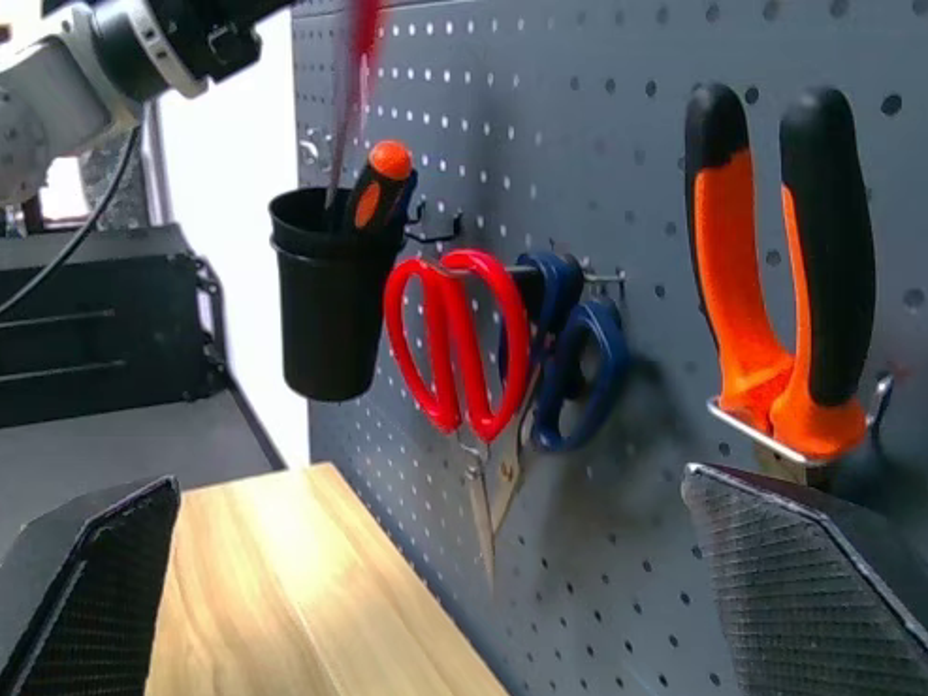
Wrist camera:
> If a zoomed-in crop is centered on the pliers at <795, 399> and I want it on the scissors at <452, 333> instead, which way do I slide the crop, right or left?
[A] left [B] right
[A] left
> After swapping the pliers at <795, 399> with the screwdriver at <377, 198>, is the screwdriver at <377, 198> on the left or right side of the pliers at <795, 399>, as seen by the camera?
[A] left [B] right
[B] right
